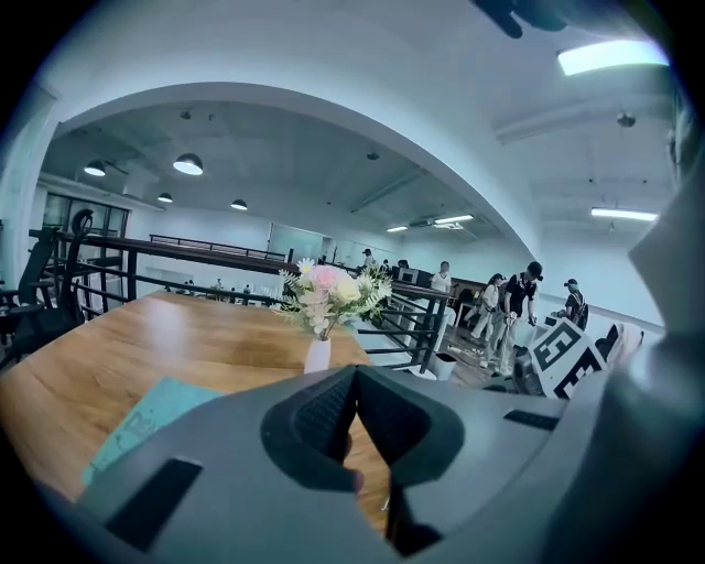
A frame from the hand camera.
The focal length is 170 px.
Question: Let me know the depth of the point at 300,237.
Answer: around 215.1 in

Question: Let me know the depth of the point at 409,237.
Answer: around 210.0 in

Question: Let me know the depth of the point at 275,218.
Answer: around 191.4 in

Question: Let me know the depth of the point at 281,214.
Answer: around 191.5 in

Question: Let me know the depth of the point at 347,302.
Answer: around 9.9 in

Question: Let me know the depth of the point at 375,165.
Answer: around 121.2 in

